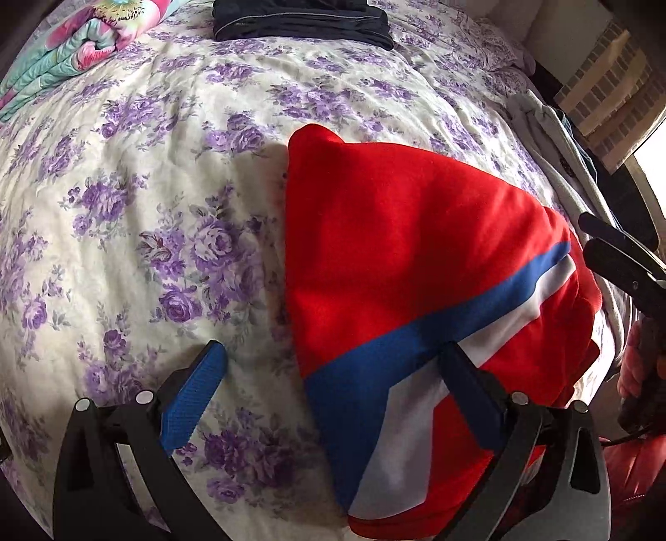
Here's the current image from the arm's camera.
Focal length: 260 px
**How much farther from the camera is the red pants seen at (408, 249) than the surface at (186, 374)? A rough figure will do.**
30mm

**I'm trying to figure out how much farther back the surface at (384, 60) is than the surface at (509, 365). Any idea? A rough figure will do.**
143mm

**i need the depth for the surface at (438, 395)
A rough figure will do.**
92mm

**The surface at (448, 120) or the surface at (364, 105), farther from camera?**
The surface at (448, 120)

